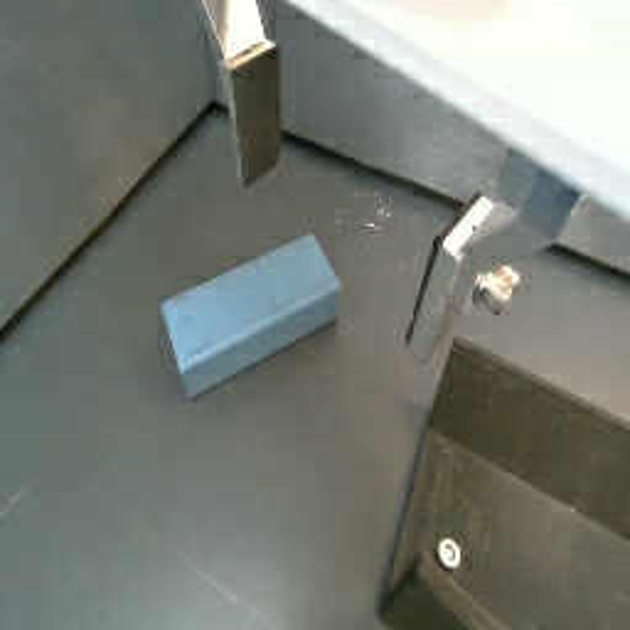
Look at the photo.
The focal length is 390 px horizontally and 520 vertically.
**Question:** What's the depth to the spot at pixel <217, 567>?
**Answer:** 184 millimetres

**Question:** Tell me the distance from the viewpoint to the spot at pixel <417, 414>.
**Answer:** 223 millimetres

**Question:** In terms of distance from the camera, by what margin does the spot at pixel <193, 92> exceed the spot at pixel <200, 380>?
**Answer:** 122 millimetres

